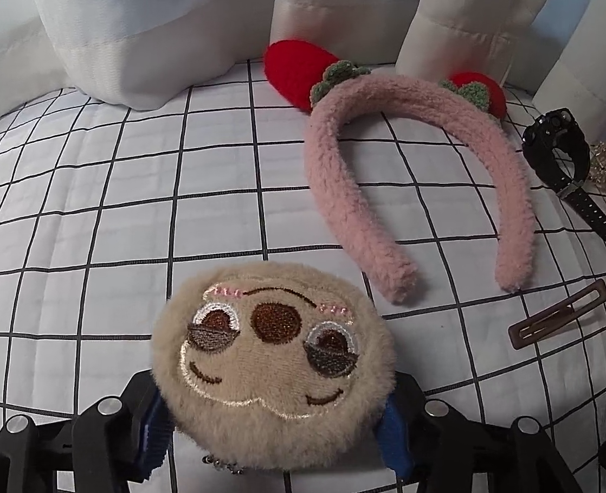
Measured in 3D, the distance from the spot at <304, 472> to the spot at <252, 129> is 19.5 cm.
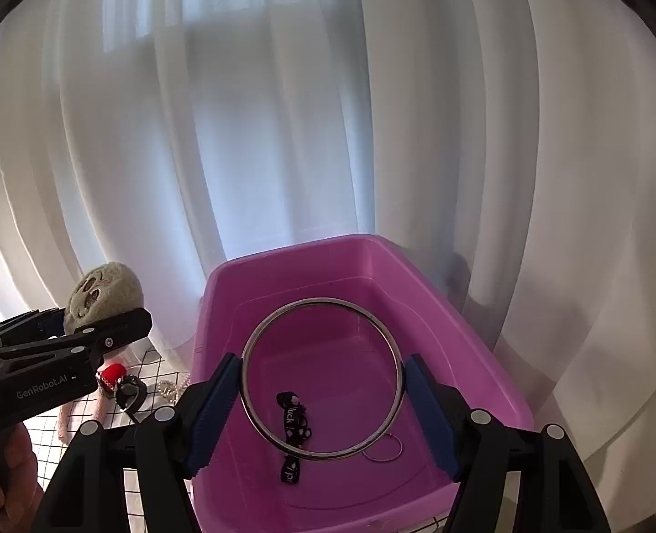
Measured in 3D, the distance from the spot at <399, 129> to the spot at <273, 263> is 24.7 cm.
